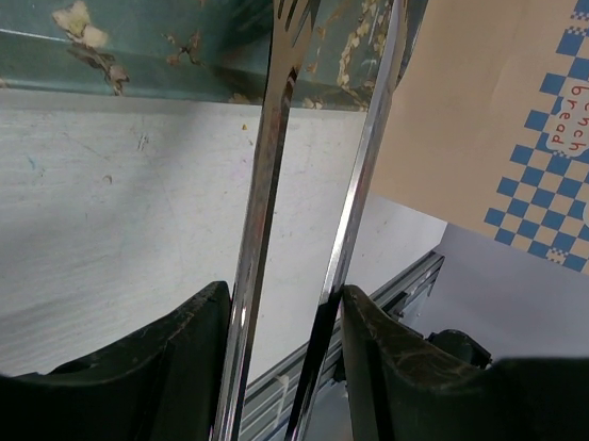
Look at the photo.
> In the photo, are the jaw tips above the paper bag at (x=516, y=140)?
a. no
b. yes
a
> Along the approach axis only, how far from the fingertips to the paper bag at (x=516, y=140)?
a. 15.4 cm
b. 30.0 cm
a
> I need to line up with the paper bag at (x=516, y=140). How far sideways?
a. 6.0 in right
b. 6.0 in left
a
